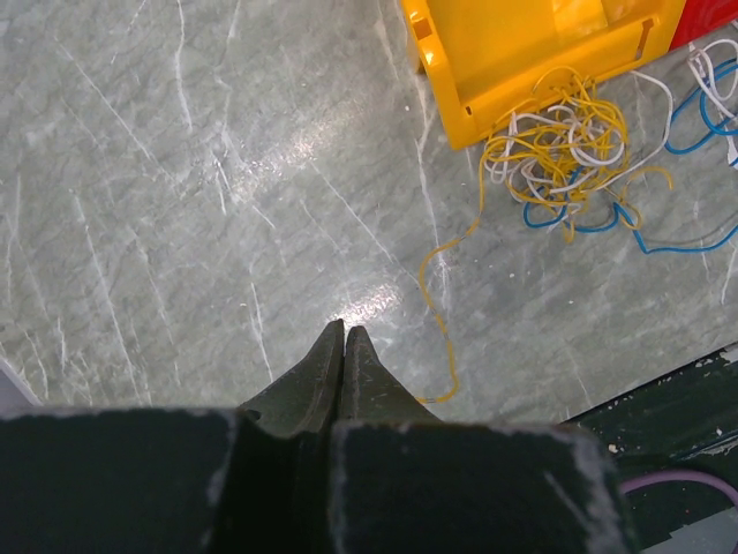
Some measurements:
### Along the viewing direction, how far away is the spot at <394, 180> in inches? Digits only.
11.2

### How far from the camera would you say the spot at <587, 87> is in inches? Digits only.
9.4

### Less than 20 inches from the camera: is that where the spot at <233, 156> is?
Yep

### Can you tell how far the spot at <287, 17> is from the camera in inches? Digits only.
10.4

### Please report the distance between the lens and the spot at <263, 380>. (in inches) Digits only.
13.0

